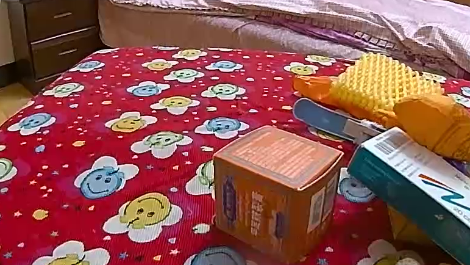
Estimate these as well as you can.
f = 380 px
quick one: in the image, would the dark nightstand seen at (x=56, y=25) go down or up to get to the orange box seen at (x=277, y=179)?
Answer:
Down.
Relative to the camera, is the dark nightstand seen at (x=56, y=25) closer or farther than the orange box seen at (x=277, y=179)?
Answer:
Farther.
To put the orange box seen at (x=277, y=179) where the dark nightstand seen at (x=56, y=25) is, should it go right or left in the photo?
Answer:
Left.
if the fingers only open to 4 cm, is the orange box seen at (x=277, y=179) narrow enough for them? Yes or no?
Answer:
No.
